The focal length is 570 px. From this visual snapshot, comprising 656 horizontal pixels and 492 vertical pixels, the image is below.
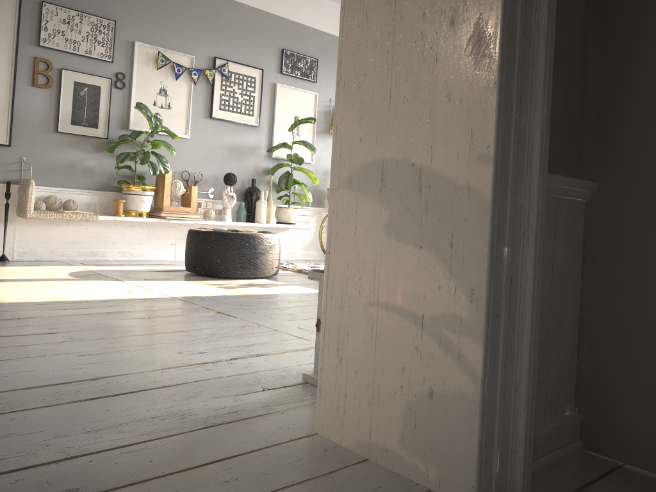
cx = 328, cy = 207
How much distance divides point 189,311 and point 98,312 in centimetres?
41

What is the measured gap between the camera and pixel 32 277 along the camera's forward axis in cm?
355

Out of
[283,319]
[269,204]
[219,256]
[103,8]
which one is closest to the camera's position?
[283,319]

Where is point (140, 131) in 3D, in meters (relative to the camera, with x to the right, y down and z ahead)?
(-1.56, -0.63, 4.72)

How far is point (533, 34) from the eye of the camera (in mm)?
1023

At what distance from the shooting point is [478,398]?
963 mm

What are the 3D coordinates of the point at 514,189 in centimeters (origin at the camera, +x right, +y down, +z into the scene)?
(33, -3, 100)

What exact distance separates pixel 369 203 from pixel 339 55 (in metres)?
0.36

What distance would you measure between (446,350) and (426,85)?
1.63 feet

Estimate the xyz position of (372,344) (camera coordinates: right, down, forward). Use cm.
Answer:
(9, 28, 115)

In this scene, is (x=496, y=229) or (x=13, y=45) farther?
(x=13, y=45)

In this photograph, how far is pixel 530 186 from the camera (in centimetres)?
102

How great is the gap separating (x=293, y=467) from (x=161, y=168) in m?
4.10

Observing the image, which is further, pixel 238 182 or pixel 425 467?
pixel 238 182

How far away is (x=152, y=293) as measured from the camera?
3.16 metres

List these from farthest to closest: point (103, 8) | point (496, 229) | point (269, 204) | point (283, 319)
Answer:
1. point (269, 204)
2. point (103, 8)
3. point (283, 319)
4. point (496, 229)

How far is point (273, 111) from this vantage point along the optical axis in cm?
608

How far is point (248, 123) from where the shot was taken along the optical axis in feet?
19.2

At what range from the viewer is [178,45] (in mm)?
5339

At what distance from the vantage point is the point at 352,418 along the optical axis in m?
1.19

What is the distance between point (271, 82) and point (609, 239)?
16.9 ft

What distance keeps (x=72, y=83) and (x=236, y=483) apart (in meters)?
4.45

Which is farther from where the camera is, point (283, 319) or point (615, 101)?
point (283, 319)
